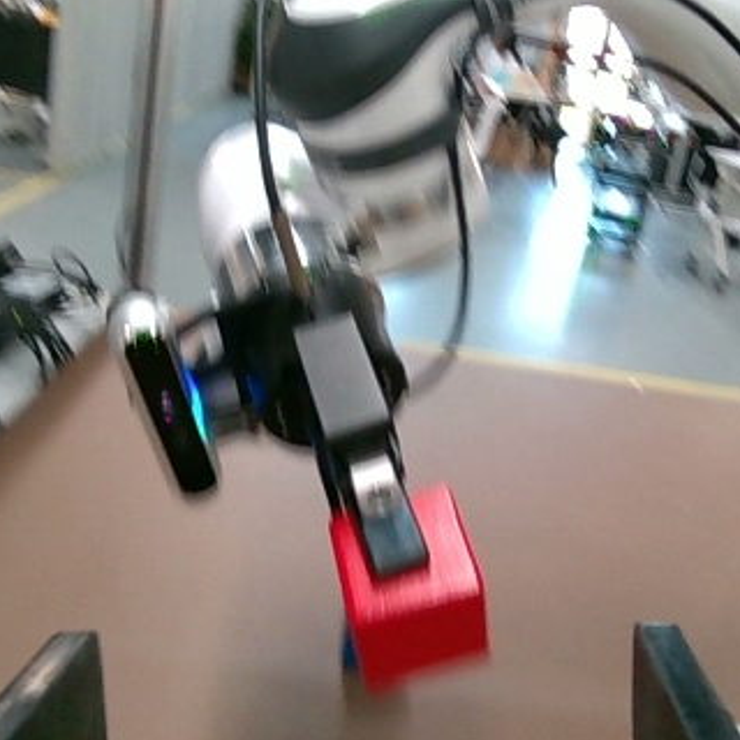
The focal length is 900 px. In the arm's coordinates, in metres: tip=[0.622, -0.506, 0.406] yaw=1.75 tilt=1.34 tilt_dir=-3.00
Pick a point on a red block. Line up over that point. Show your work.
Red block: pixel (417, 620)
Where the gripper would land: below the picture
Gap right in the picture ~ 0.032 m
Gap up in the picture ~ 0.221 m
Picture right, in the arm's axes = (cos(yaw), sin(yaw)) = (cos(1.75), sin(1.75)) = (-0.178, 0.984)
Picture up, in the arm's axes = (-sin(yaw), cos(yaw)) = (-0.984, -0.178)
Move = gap right * picture right + gap up * picture up = 0.032 * (-0.178, 0.984) + 0.221 * (-0.984, -0.178) = (-0.223, -0.008) m
Target = tip + move = (0.622, -0.506) + (-0.223, -0.008) = (0.399, -0.514) m
Length of the move = sqrt((-0.223)**2 + (-0.008)**2) = 0.223 m
Lined up to begin with (within 0.02 m)? 0.223 >= 0.02, so no
